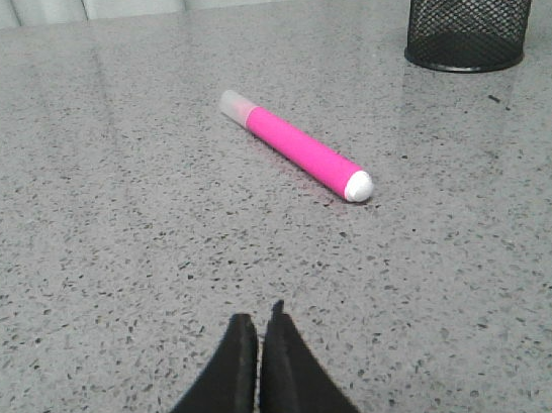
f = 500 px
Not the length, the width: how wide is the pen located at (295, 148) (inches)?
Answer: ~0.6 in
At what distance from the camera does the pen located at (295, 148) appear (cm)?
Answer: ~25.7 cm
